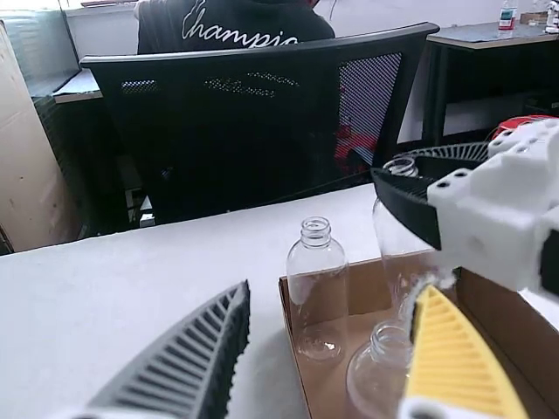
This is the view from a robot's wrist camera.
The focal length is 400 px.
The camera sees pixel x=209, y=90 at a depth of 615 millimeters.
